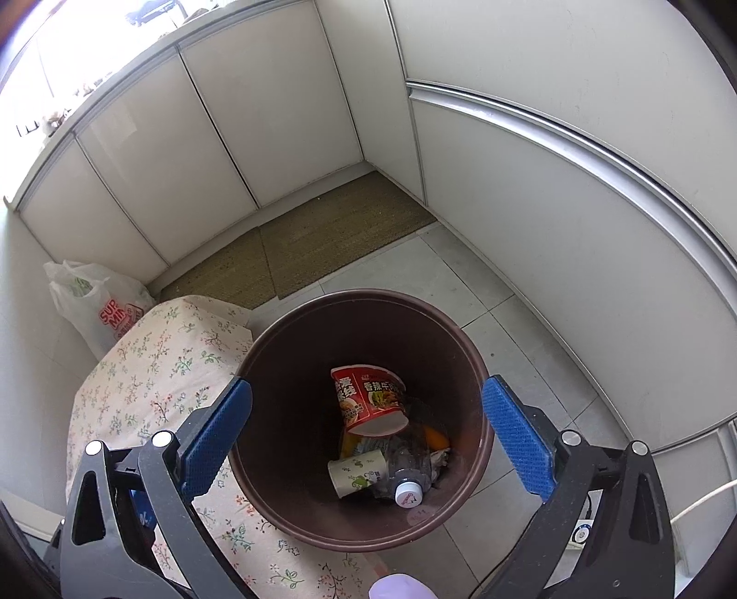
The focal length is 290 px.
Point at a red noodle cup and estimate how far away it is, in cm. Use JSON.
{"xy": [369, 398], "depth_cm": 36.8}
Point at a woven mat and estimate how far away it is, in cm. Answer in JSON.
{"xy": [314, 238], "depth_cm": 84.7}
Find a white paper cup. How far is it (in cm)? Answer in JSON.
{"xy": [356, 472], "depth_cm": 34.2}
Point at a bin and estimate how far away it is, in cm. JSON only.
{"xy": [276, 460], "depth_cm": 28.6}
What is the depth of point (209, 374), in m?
0.329
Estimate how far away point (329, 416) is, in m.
0.453
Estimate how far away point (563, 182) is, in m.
0.263
